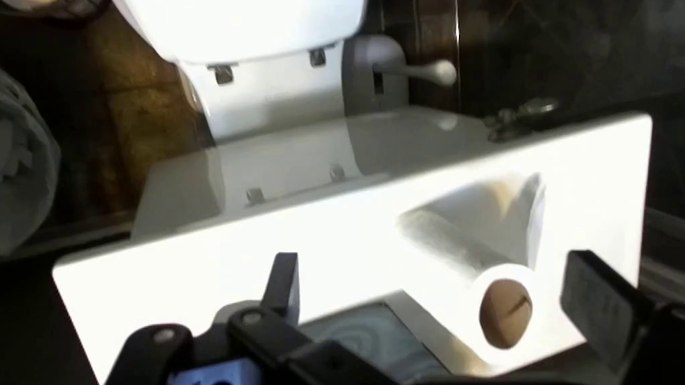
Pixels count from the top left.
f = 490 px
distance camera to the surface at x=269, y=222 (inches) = 12.8
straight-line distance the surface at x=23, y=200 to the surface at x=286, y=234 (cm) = 66.2
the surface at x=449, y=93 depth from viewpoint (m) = 1.076
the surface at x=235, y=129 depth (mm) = 720
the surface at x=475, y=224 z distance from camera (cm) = 37.9
